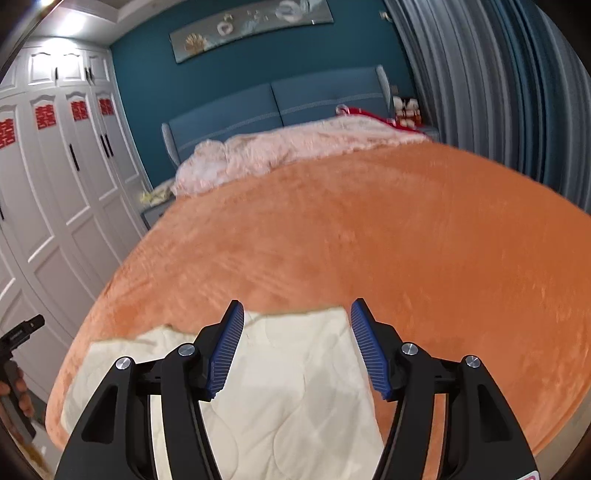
Q1. From where the camera sits, does the blue headboard at pixel column 280, row 107 lie nearer than the orange bedspread at pixel column 369, row 229?
A1. No.

Q2. From where the camera sits, does the crumpled pink blanket at pixel column 288, row 147 lie nearer than the spot at pixel column 187, row 351?
A2. No.

Q3. From where the camera sits, does the spot at pixel column 228, row 211 lie nearer than the spot at pixel column 225, row 88?
A3. Yes.

